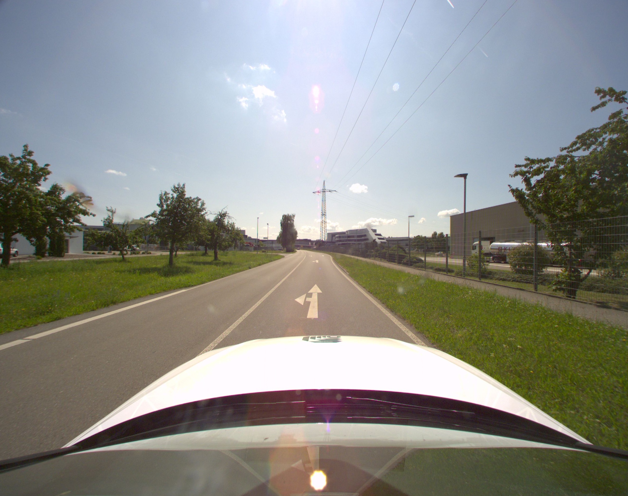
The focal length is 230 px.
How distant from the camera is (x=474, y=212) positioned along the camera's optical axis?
4945cm

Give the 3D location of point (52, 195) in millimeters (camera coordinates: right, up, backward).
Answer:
(-15947, 3014, -14086)

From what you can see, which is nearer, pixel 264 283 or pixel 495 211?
pixel 264 283

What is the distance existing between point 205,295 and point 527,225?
1103cm

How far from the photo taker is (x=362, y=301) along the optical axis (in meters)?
6.70

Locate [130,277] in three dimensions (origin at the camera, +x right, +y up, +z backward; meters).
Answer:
(-9.12, -1.47, -11.38)

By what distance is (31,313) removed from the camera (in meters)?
5.65

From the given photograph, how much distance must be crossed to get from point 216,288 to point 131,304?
3007mm

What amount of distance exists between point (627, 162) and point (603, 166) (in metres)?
0.73

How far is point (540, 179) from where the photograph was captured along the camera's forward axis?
7623mm

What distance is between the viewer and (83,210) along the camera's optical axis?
14595mm

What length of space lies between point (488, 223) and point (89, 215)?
56.8 metres

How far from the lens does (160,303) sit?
6912 mm

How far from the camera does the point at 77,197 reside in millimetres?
14463

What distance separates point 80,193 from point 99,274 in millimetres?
7342

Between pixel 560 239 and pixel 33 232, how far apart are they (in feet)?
79.7

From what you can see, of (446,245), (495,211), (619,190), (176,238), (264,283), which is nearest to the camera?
(619,190)

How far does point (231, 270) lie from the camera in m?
15.2

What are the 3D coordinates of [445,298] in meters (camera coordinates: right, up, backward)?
(3.40, -1.36, -6.28)

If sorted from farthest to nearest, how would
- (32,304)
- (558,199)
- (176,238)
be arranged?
(176,238) > (558,199) > (32,304)

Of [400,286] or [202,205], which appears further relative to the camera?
[202,205]

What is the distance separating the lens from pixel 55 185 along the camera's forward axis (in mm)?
14156
